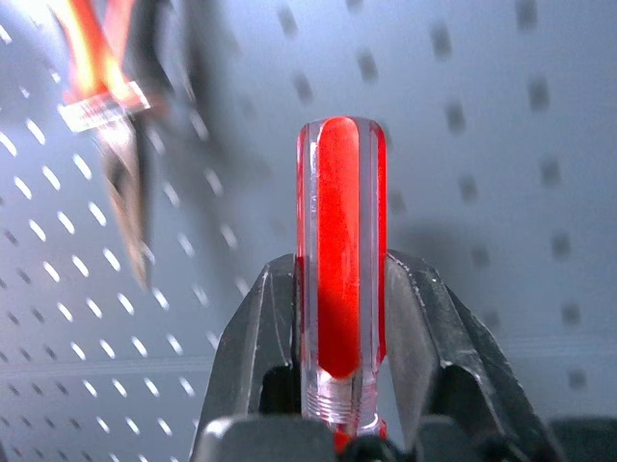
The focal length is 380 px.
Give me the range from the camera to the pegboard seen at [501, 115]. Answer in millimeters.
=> around 122 millimeters
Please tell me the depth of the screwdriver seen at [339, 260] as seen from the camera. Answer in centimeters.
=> around 9.2 centimeters
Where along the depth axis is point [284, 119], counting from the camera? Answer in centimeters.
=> around 14.3 centimeters
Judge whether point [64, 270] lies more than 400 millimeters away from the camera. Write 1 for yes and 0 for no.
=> 0
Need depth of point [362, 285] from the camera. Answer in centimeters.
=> around 9.2 centimeters
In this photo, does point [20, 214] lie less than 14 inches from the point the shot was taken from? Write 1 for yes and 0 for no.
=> 1
